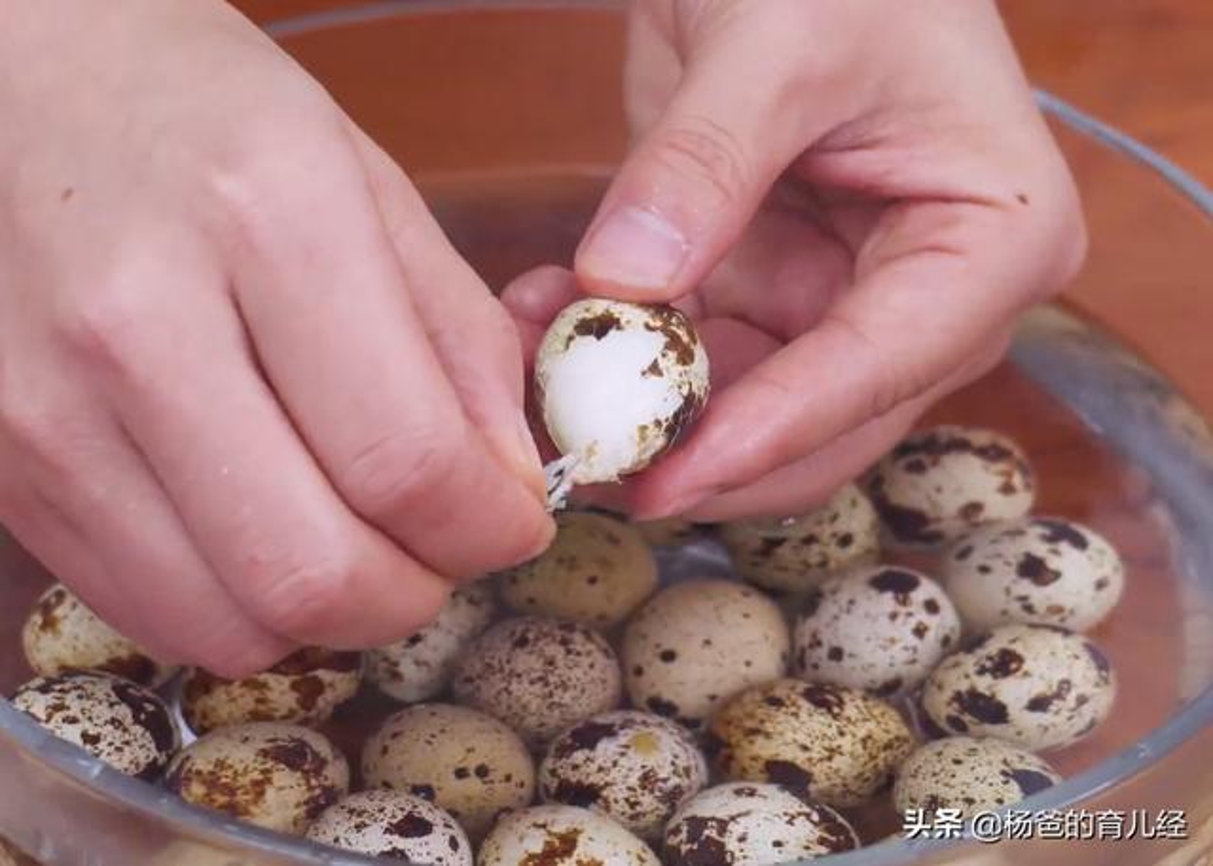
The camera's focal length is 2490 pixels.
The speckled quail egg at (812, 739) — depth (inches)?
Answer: 15.5 inches
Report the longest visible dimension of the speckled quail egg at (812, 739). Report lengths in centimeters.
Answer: 3.2 centimeters
